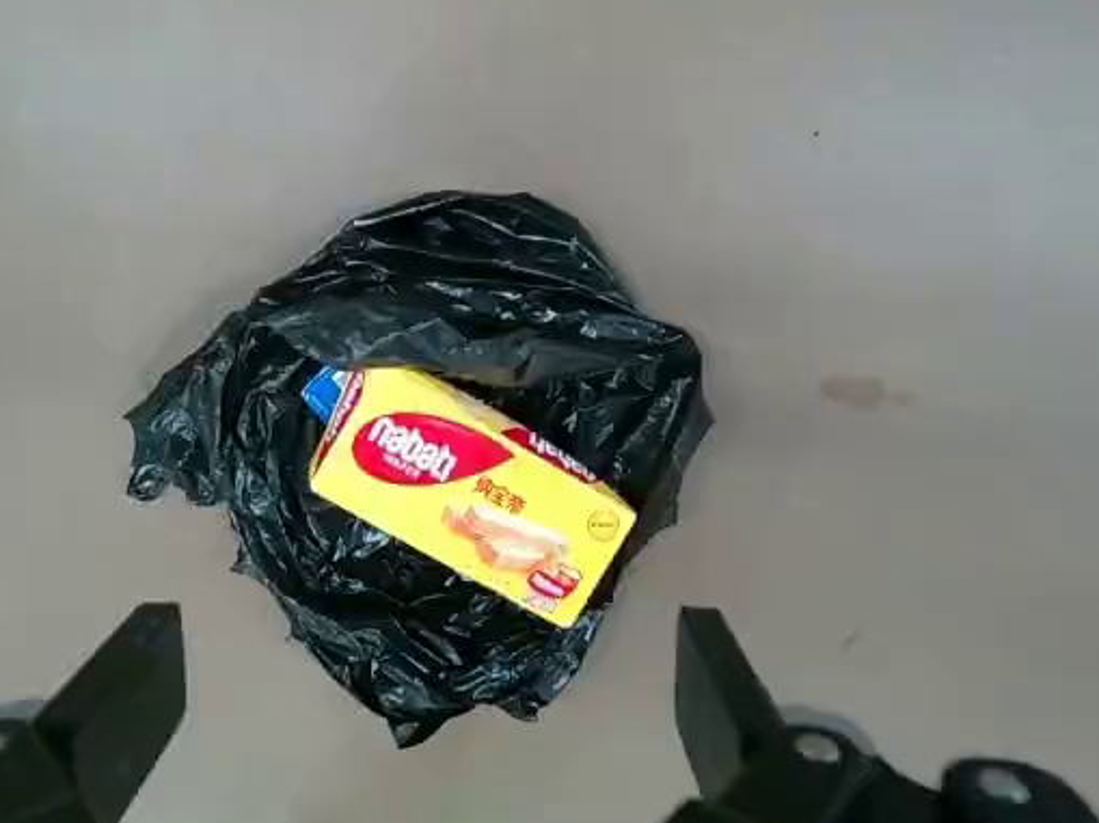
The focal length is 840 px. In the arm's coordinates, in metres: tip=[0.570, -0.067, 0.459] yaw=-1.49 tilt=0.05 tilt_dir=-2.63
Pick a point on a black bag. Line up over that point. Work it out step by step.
Black bag: pixel (486, 292)
Where the gripper would land: (462, 339)
Error right in the image ≈ 0.015 m
Error up in the image ≈ 0.018 m
Image right, in the arm's axes = (cos(yaw), sin(yaw)) = (cos(-1.49), sin(-1.49)) = (0.081, -0.997)
Image up, in the arm's axes = (-sin(yaw), cos(yaw)) = (0.997, 0.081)
Move = error right × image right + error up × image up = 0.015 × (0.081, -0.997) + 0.018 × (0.997, 0.081) = (0.019, -0.013) m
Target = tip + move = (0.570, -0.067) + (0.019, -0.013) = (0.589, -0.080) m
Length of the move = √(0.019² + (-0.013)²) = 0.023 m
Lined up before moving (within 0.02 m)? 0.023 ≥ 0.02, so no
